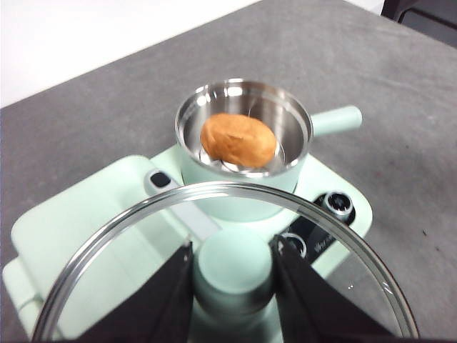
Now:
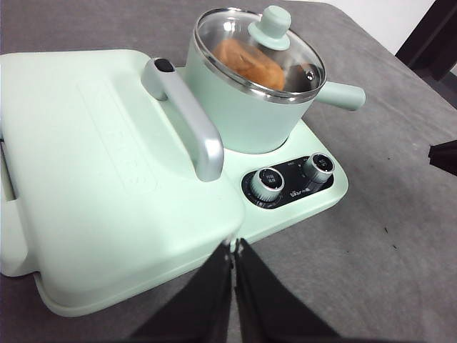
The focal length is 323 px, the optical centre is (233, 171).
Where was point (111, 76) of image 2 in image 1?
[117, 197]
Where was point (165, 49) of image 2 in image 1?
[157, 117]
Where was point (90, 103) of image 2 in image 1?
hidden
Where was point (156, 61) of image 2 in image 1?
[152, 178]
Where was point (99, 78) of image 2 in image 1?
[108, 205]
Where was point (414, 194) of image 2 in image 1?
[444, 178]
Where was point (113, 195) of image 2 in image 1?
hidden
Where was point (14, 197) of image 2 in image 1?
out of view
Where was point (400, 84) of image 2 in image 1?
[399, 50]
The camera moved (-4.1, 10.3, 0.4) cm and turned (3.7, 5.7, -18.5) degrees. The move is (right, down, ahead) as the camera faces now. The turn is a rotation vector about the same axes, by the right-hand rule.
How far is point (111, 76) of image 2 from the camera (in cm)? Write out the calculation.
In image 1: (117, 197)
Lens distortion: small
Without the rotation = (117, 197) rotated by (-3.7, -5.7, 18.5) degrees = (73, 174)
Shift in y = 174 - 76 = 98 px
Pixels from centre = 174 - 171 = 3 px
Depth = (focal length * move down - pixels from centre * move ahead) / shift = (323 * 10.3 - 3 * 0.4) / 98 = (3326.9 - 1.2) / 98 = 3325.7 / 98 = 33.9 cm
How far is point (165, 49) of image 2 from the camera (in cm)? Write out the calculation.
In image 1: (157, 117)
Lens distortion: small
Without the rotation = (157, 117) rotated by (-3.7, -5.7, 18.5) degrees = (142, 110)
Shift in y = 110 - 49 = 61 px
Pixels from centre = 110 - 171 = -61 px
Depth = (focal length * move down - pixels from centre * move ahead) / shift = (323 * 10.3 - (-61) * 0.4) / 61 = (3326.9 - (-24.4)) / 61 = 3351.3 / 61 = 54.9 cm
